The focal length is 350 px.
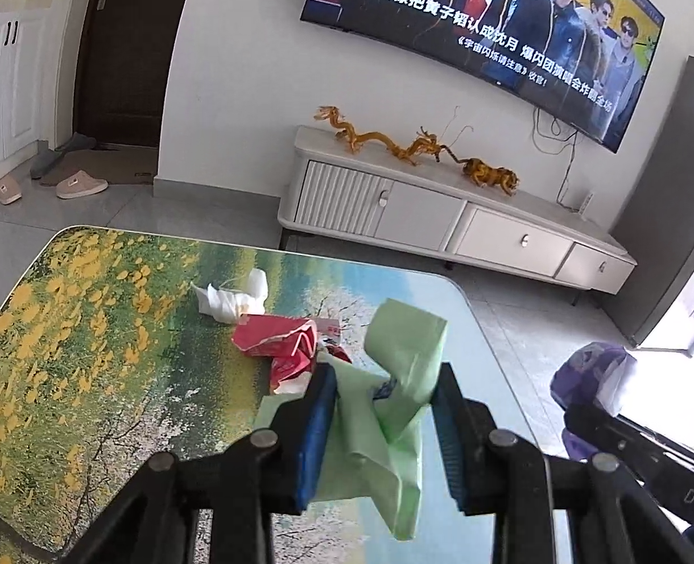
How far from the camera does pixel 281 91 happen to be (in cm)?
115.2

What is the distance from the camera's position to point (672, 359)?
1.450m

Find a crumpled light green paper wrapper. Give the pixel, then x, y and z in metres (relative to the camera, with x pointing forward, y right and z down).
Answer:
[400, 353], at (0.111, 0.017, 0.023)

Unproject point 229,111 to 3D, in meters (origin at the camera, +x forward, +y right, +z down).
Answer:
(1.190, -0.470, -0.652)

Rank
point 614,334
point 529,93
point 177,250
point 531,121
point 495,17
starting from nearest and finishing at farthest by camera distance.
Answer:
point 177,250, point 495,17, point 529,93, point 531,121, point 614,334

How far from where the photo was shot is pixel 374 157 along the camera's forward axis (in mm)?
1138

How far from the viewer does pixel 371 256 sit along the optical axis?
1413mm

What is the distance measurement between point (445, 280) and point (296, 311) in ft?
0.774

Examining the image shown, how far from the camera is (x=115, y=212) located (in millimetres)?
1196

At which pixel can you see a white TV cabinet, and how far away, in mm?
[446,216], 1217 mm

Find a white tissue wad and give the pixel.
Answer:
(232, 299)

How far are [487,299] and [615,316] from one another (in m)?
0.954

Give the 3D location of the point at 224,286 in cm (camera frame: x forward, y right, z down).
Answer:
(36.9, -13.5, 0.5)

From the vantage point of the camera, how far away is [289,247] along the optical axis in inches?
51.71

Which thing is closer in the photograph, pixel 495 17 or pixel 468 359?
pixel 468 359

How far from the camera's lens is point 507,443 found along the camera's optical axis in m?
0.074

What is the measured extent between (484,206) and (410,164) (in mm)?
320

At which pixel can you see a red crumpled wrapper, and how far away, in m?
(281, 341), 0.271 m

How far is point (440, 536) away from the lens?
204 mm

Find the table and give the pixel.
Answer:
(76, 353)

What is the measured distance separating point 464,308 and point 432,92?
1.058m
